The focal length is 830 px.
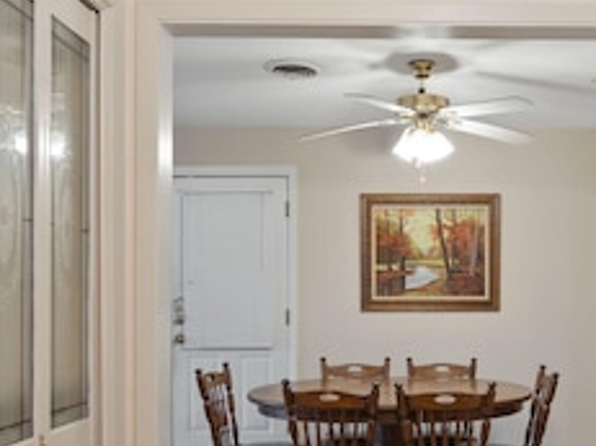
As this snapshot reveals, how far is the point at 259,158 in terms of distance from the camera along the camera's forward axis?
19.2 feet

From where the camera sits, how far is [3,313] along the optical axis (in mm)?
1908

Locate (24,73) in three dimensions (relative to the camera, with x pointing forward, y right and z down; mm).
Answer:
(2053, -608, -331)

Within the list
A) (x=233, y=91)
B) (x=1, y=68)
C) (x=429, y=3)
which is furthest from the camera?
(x=233, y=91)

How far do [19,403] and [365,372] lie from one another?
2.96 meters

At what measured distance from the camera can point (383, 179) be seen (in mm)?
5687

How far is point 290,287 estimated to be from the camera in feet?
18.8

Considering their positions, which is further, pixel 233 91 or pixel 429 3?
pixel 233 91

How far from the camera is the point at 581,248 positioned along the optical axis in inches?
213

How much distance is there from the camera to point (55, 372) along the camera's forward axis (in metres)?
2.15

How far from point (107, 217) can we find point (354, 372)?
2.67 m

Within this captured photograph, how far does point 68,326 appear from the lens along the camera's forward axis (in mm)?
2238

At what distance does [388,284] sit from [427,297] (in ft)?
0.92

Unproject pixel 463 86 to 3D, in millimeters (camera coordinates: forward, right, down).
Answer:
(4496, 909, -736)

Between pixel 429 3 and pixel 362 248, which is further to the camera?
pixel 362 248

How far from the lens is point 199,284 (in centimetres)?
592

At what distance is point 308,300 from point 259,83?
65.6 inches

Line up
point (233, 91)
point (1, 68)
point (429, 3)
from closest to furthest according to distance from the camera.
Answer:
point (1, 68) → point (429, 3) → point (233, 91)

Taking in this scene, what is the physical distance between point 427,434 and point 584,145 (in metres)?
2.71

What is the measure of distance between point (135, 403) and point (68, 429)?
308mm

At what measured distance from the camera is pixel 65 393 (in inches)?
87.1

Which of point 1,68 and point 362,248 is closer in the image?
point 1,68

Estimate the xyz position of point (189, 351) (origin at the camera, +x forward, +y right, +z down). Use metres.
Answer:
(5.90, -0.73, 0.92)
